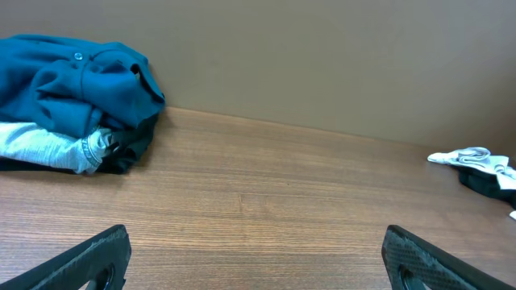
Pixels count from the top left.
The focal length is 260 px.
Estimate the distance between the fingertips and the white garment at x=33, y=145.
=> 33.8 centimeters
Need to know: does aligning with the blue garment at x=77, y=84 require a leftward move of the jaws?
=> yep
Estimate how far from the lens the blue garment at x=77, y=84 is.
=> 32.6 centimeters
